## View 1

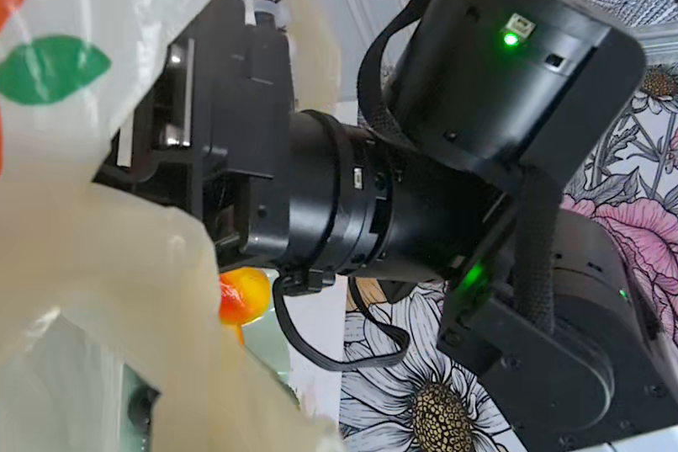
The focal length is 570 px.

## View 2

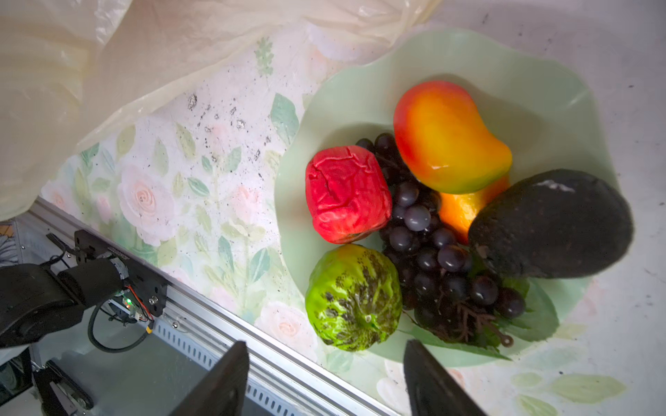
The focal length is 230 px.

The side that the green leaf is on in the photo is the right.
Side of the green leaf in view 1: left.
